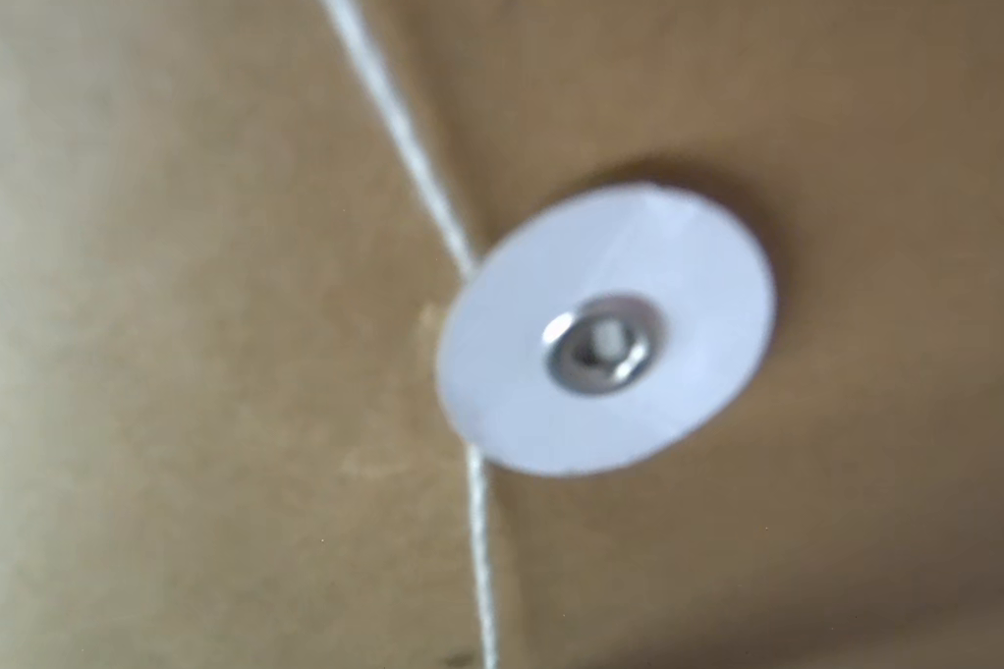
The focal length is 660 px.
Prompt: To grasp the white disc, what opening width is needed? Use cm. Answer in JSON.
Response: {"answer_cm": 2.8}

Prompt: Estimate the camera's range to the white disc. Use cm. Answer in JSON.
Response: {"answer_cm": 4.9}

